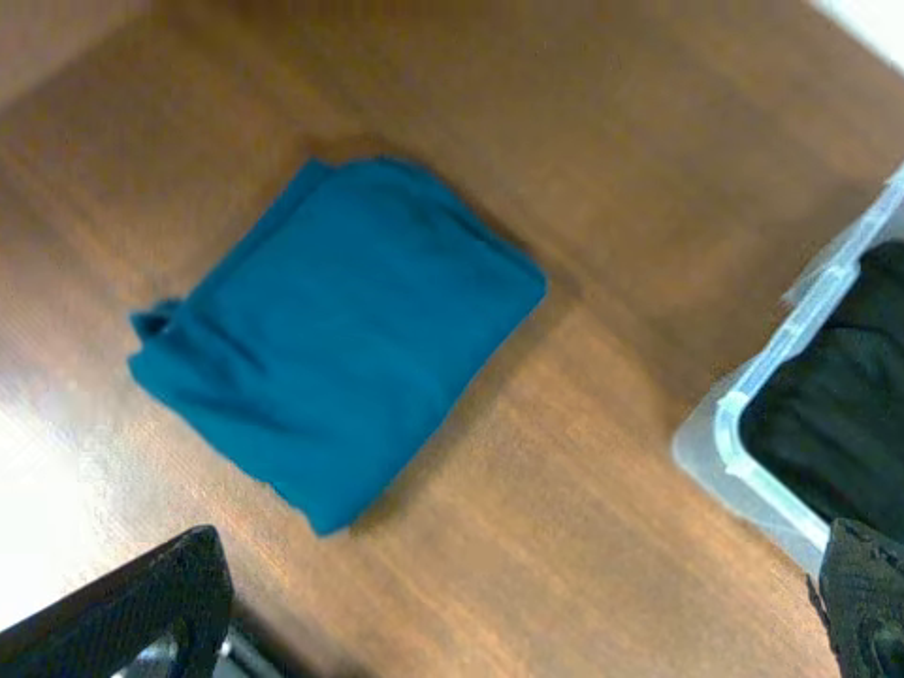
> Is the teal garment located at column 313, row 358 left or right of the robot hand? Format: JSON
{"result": "left"}
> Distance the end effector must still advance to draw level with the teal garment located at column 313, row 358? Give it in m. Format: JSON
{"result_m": 0.285}
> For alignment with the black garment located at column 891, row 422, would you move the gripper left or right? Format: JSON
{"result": "right"}
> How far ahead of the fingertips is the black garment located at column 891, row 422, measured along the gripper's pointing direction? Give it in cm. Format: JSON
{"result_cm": 25.8}
